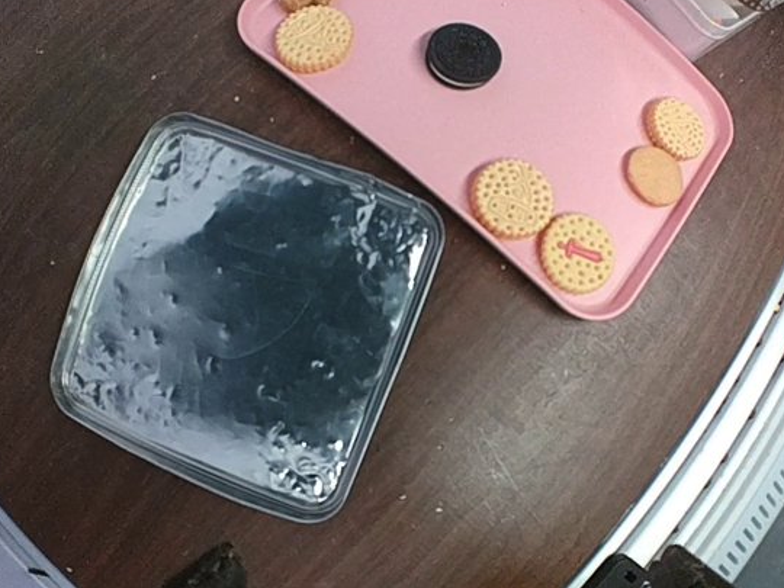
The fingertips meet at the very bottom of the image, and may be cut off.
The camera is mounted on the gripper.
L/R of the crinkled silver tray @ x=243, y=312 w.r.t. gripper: left
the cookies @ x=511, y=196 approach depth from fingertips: 21.0 cm
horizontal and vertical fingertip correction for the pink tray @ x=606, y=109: right 10.4 cm, then up 9.8 cm
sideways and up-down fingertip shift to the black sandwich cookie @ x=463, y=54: right 0.8 cm, then up 12.8 cm
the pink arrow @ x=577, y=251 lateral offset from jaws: right 7.4 cm
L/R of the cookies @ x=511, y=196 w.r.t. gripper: right
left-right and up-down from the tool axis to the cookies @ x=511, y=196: right 3.5 cm, then up 4.4 cm
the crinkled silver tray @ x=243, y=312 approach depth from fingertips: 16.4 cm
